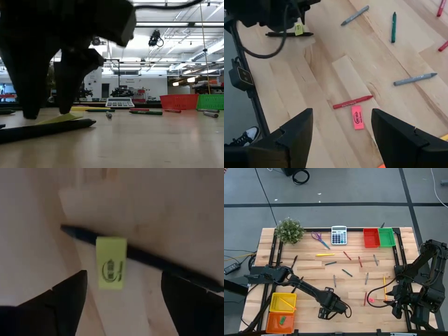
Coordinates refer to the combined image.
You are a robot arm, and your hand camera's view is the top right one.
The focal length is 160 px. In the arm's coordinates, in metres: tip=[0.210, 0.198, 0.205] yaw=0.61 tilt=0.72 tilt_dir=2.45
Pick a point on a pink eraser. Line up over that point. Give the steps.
Pink eraser: at (358, 118)
Where the gripper would land: (359, 131)
Offset right in the picture ≈ 0.000 m
Offset up in the picture ≈ 0.027 m
Picture right, in the arm's axes = (cos(yaw), sin(yaw)) = (cos(0.61), sin(0.61)) = (0.820, 0.573)
Picture up, in the arm's axes = (-sin(yaw), cos(yaw)) = (-0.573, 0.820)
Move = offset right × picture right + offset up × picture up = 0.000 × (0.820, 0.573) + 0.027 × (-0.573, 0.820) = (-0.015, 0.022) m
New position = tip + move = (0.210, 0.198) + (-0.015, 0.022) = (0.195, 0.220) m
Distance to move = √((-0.015)² + 0.022²) = 0.027 m
Already lined up (within 0.02 m)? 0.027 ≥ 0.02, so no
